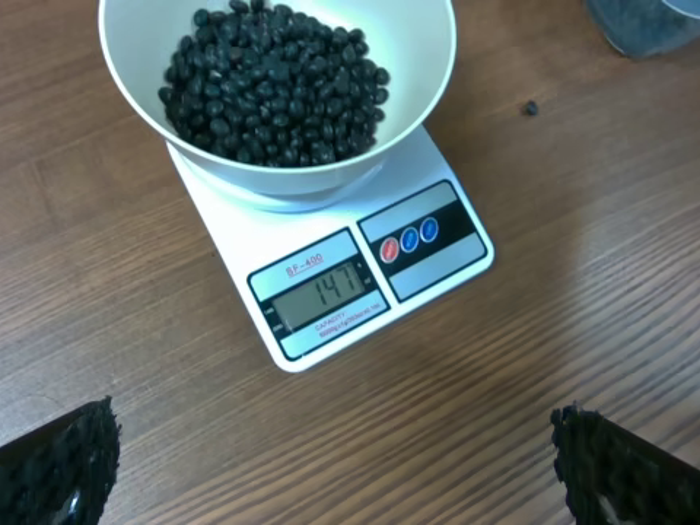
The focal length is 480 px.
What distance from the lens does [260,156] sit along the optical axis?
0.823 ft

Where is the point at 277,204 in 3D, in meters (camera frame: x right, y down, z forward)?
(-0.041, -0.032, 0.268)

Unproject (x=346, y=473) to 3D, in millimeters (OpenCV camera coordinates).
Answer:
(-2, 119, 267)

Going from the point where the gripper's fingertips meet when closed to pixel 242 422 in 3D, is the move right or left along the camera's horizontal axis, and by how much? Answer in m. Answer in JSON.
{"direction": "left", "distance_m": 0.060}

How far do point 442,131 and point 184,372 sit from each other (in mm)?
233

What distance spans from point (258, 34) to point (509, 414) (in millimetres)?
270

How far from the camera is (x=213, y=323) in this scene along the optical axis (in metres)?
0.281

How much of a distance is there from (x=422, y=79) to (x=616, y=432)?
211 millimetres

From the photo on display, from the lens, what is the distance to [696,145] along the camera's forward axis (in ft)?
1.182

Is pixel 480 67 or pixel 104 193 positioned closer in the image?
pixel 104 193

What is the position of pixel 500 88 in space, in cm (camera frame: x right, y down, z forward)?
(11.3, -13.0, 35.3)

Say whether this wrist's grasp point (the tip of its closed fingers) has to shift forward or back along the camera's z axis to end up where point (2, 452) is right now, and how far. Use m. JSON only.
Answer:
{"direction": "back", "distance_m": 0.028}

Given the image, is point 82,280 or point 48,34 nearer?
point 82,280

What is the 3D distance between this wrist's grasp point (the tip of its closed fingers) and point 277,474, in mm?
192

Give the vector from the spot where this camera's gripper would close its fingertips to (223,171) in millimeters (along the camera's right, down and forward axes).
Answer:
(-55, -75, 116)

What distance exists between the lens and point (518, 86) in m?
0.355

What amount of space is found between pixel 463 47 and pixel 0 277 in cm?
34.8

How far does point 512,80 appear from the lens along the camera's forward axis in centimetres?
35.6

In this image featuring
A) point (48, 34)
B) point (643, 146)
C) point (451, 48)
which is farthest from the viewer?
point (643, 146)

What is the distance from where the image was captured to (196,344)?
0.276m

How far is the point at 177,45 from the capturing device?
270 millimetres

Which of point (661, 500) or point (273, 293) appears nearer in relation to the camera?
point (661, 500)

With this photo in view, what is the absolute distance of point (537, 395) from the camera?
0.960 ft

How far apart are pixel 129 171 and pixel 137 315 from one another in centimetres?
9.4

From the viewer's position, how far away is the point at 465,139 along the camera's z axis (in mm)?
337

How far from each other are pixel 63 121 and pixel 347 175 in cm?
20.7

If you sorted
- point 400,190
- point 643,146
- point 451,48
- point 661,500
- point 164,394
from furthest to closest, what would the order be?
point 643,146
point 400,190
point 164,394
point 451,48
point 661,500
